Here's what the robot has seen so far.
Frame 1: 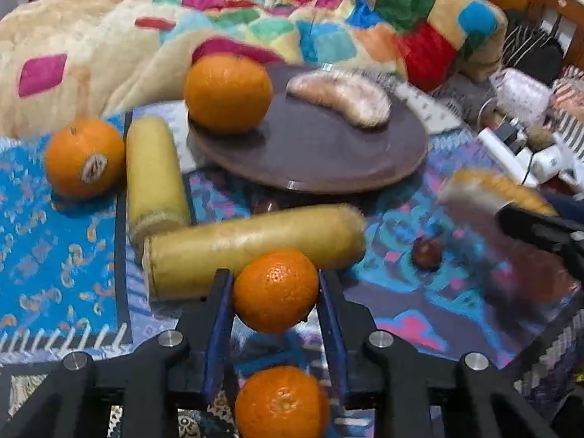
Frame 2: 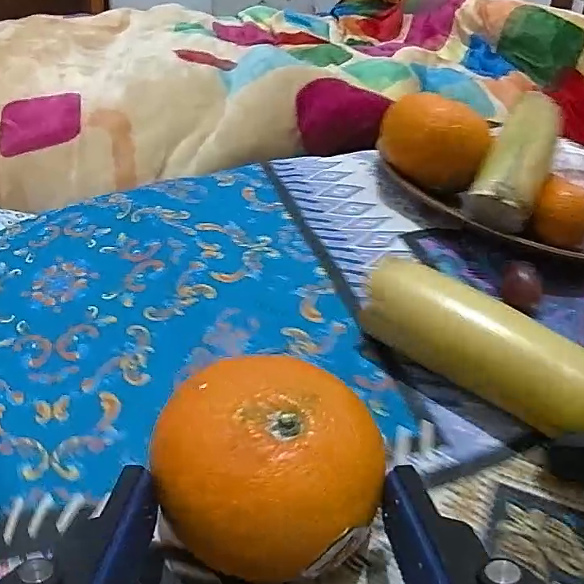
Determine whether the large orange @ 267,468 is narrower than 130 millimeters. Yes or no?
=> Yes
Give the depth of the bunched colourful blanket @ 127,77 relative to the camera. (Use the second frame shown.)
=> 474 millimeters
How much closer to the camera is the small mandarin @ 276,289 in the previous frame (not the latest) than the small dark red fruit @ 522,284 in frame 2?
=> 101 millimeters
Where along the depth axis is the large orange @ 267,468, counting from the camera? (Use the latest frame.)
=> 105 millimeters
